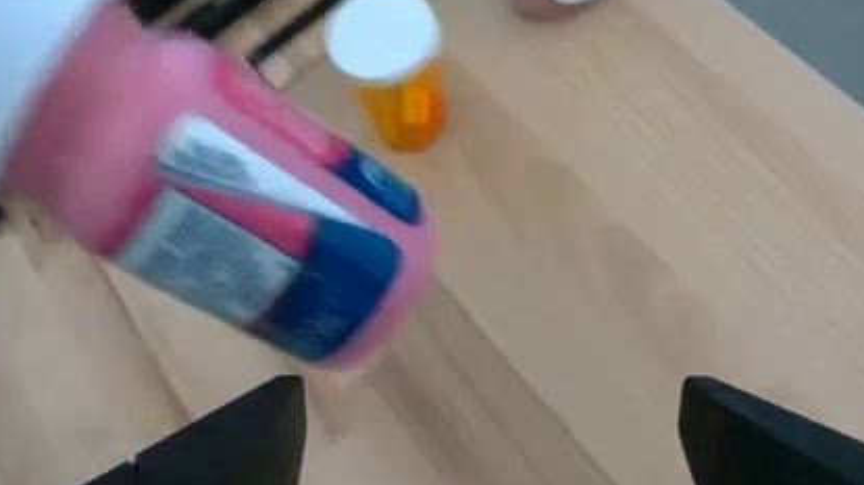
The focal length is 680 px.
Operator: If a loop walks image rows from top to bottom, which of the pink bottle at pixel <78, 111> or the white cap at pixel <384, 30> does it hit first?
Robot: The white cap
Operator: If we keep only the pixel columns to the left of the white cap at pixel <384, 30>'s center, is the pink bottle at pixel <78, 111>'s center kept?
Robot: Yes
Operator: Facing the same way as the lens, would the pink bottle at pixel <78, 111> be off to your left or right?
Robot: Left
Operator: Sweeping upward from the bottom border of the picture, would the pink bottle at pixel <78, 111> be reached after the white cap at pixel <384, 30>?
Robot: No
